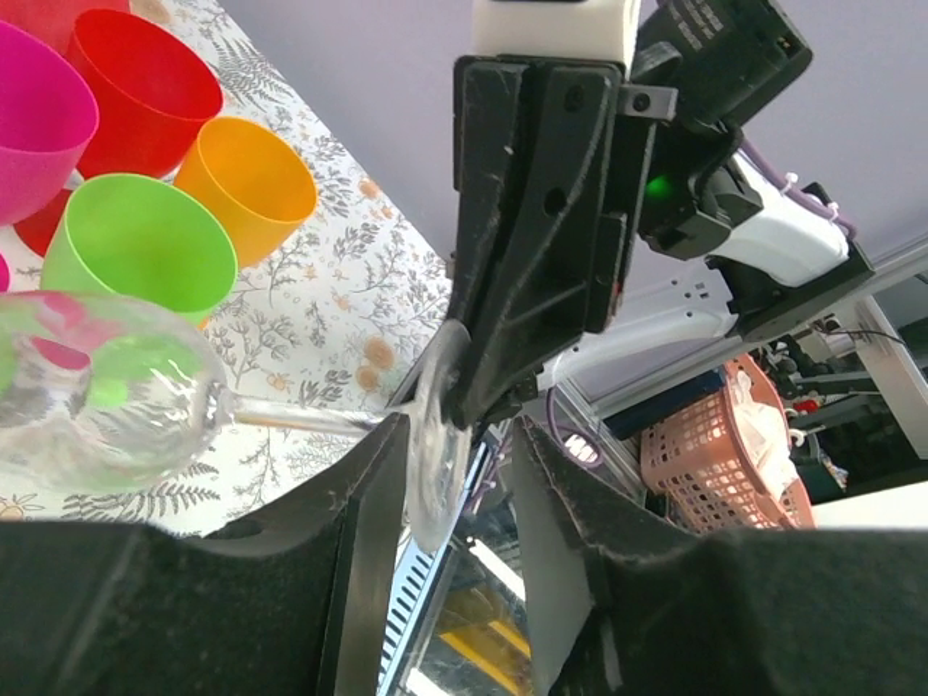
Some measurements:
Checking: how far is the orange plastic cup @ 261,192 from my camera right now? About 40.8 centimeters.
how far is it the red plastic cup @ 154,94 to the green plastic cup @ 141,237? Looks like 12.3 centimeters.
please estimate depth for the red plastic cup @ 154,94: Estimated at 37.5 centimeters.
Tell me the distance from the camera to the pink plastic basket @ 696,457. The pink plastic basket @ 696,457 sits about 86.1 centimeters away.
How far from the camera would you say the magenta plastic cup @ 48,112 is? Around 30.2 centimeters.
